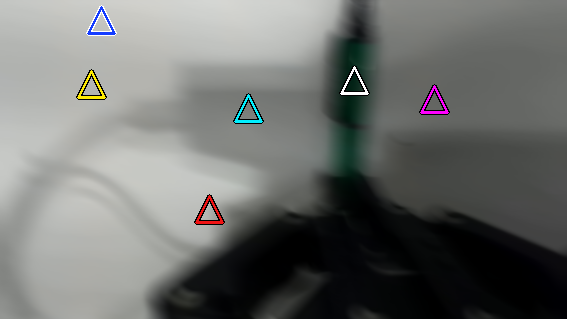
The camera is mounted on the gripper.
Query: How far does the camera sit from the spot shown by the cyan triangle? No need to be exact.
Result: 6 inches.
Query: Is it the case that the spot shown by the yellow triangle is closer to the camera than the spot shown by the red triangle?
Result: Yep.
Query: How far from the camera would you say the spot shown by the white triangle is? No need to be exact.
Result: 5 inches.
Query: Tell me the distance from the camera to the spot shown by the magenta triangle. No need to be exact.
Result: 6 inches.
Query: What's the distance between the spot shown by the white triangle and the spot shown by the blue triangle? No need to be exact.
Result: 4 inches.
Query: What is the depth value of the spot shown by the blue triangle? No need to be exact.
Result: 6 inches.
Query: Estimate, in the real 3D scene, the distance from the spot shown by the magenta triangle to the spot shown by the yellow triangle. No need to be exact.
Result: 6 inches.
